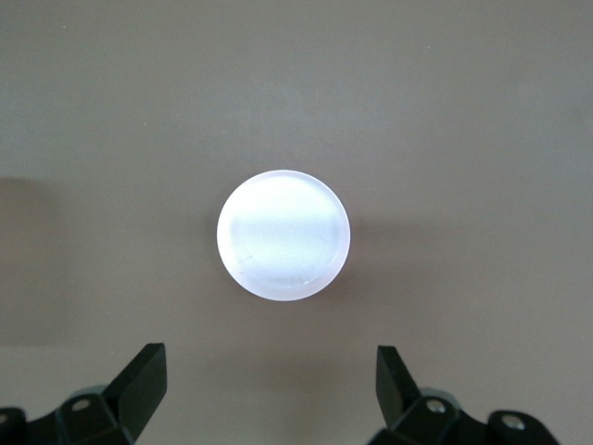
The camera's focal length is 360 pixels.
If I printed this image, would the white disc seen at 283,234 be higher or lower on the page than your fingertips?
higher
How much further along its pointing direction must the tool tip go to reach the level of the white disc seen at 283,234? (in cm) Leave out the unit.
35.1
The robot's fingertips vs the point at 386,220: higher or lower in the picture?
lower
